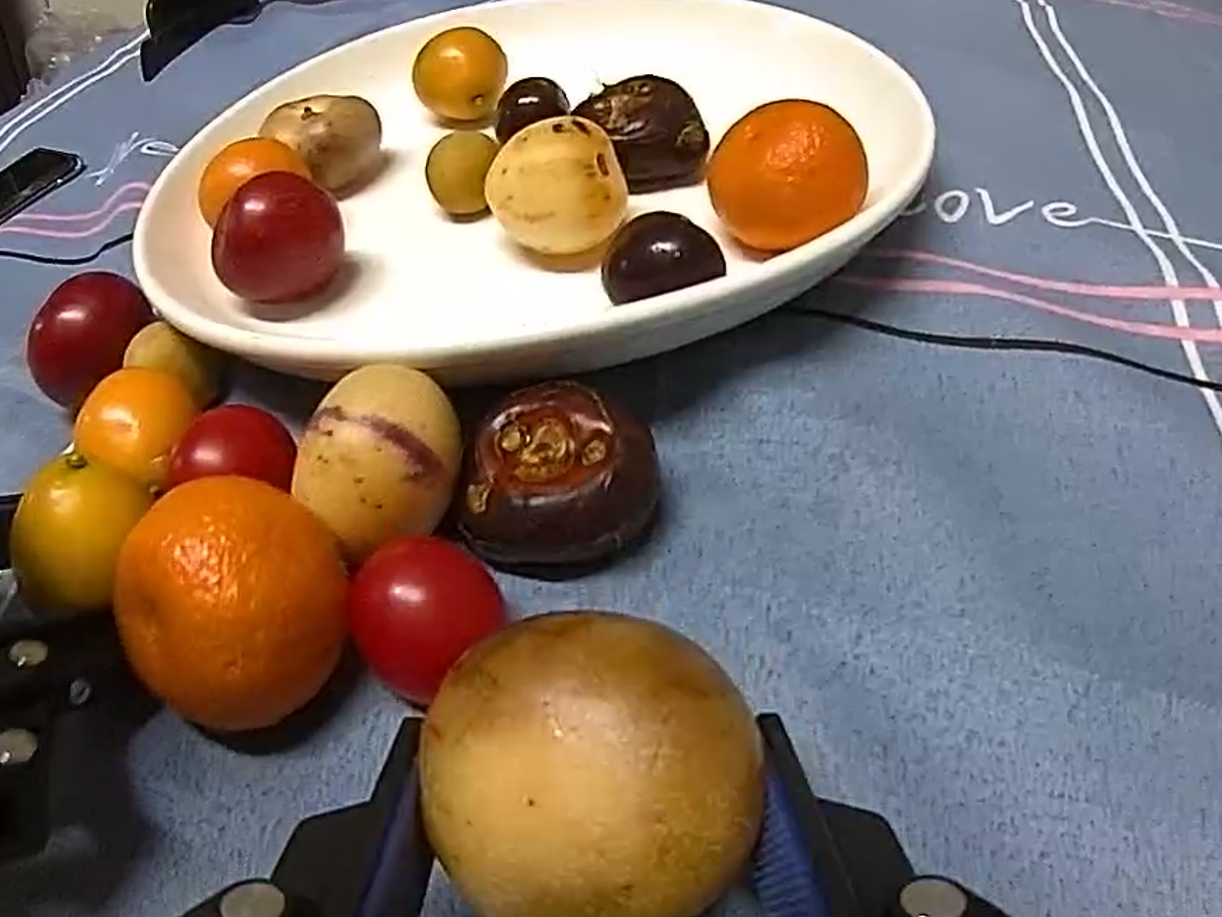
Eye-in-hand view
Vertical direction of the white plate seen at (433, 292) from the tan-brown round fruit seen at (589, 748) in the frame: up
Sliding the white plate seen at (433, 292) over to the dark brown fruit seen at (565, 483) would move it in the image in this vertical direction: down.
Pushing the dark brown fruit seen at (565, 483) to the tan-brown round fruit seen at (589, 748) moves it, in depth from the camera, closer
Pushing the white plate seen at (433, 292) to the tan-brown round fruit seen at (589, 748) moves it, in depth from the camera, closer
